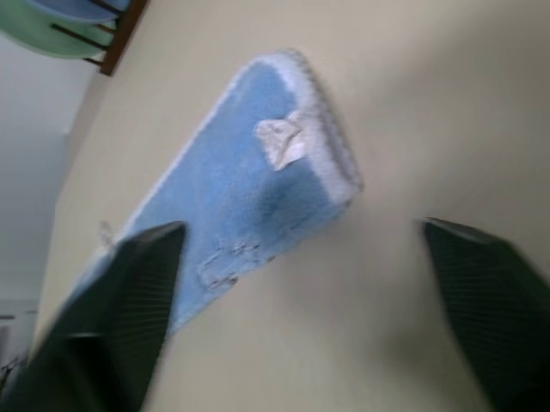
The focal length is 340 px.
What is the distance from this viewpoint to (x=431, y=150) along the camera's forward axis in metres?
0.101

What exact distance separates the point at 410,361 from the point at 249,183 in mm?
95

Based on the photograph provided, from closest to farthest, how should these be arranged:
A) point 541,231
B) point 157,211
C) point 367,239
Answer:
point 541,231
point 367,239
point 157,211

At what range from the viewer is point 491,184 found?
88mm

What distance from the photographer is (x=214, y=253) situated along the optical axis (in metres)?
0.175

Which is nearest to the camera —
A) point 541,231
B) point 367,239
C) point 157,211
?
point 541,231

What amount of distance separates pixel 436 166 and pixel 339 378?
2.97 inches

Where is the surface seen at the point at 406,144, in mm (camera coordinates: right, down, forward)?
(43, -19, 106)

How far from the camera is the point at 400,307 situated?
10.0 cm

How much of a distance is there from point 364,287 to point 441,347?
0.092 ft

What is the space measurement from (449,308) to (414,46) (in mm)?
82

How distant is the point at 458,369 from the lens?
0.084 meters

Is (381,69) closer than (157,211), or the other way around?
(381,69)

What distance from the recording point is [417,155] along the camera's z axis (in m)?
0.103

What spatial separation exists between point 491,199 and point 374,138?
0.041 meters

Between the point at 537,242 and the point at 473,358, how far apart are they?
3.1 centimetres

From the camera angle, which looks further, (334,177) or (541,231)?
(334,177)

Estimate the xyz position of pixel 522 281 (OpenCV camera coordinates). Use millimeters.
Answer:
(48, 14, 63)

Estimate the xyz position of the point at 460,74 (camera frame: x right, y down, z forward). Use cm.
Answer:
(5.6, -3.9, 9.9)

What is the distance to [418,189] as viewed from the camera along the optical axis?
0.332 ft

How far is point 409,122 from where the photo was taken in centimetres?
10.7

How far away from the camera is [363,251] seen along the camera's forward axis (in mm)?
112

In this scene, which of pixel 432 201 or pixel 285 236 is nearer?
pixel 432 201
